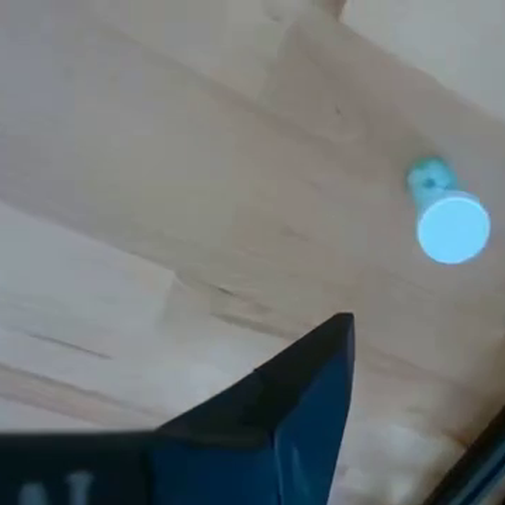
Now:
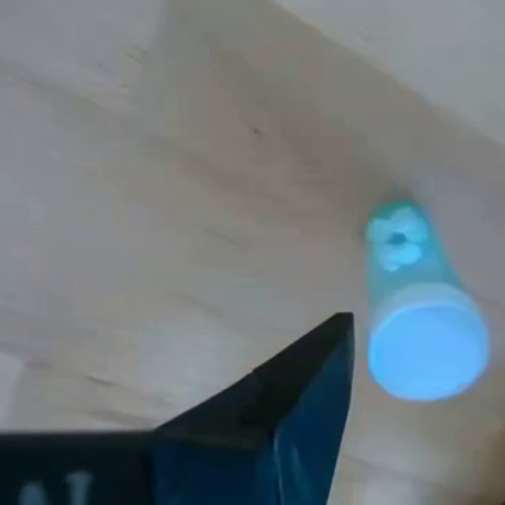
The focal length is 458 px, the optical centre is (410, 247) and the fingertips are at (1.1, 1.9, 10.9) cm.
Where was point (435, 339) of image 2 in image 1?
[461, 219]
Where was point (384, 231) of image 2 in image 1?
[420, 177]
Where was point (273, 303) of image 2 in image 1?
[343, 228]
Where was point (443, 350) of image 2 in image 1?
[466, 226]
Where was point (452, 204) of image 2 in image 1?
[467, 160]
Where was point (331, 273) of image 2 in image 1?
[383, 208]
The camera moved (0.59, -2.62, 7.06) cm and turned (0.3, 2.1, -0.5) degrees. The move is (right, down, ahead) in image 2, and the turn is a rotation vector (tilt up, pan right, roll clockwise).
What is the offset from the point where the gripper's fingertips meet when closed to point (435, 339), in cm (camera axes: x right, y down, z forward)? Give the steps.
Match in image 1: (461, 219)
Lens distortion: small
Corrected for the turn = (461, 219) rotated by (-0.3, -2.1, 0.5) degrees = (444, 222)
Disparity in y = 222 - 339 = -117 px
Pixels from centre = 222 - 247 = -25 px
Depth = (focal length * move down - pixels from centre * move ahead) / disparity = (458 * (-2.62) - (-25) * 7.06) / (-117) = (-1199.96 - (-176.5)) / (-117) = -1023.46 / (-117) = 8.7 cm
Right of the camera = (x - centre x) * depth / focal length = (435 - 410) * 8.7 / 458 = 0.5 cm
Down from the camera = (y - centre y) * depth / focal length = (339 - 247) * 8.7 / 458 = 1.7 cm
From the fingertips = (right, down, depth) - fingertips = (0.5, 1.7, 8.7) - (1.1, 1.9, 10.9) = (-0.6, -0.2, -2.2) cm
Is that point where the fingertips would close? yes
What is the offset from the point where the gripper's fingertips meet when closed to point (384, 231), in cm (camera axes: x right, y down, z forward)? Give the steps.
Match in image 1: (420, 177)
Lens distortion: small
Corrected for the turn = (420, 177) rotated by (-0.3, -2.1, 0.5) degrees = (404, 179)
Disparity in y = 179 - 231 = -52 px
Pixels from centre = 179 - 247 = -68 px
Depth = (focal length * move down - pixels from centre * move ahead) / disparity = (458 * (-2.62) - (-68) * 7.06) / (-52) = (-1199.96 - (-480.08)) / (-52) = -719.88 / (-52) = 13.8 cm
Right of the camera = (x - centre x) * depth / focal length = (384 - 410) * 13.8 / 458 = -0.8 cm
Down from the camera = (y - centre y) * depth / focal length = (231 - 247) * 13.8 / 458 = -0.5 cm
From the fingertips = (right, down, depth) - fingertips = (-0.8, -0.5, 13.8) - (1.1, 1.9, 10.9) = (-1.9, -2.4, 2.9) cm
Is that point where the fingertips would close? no
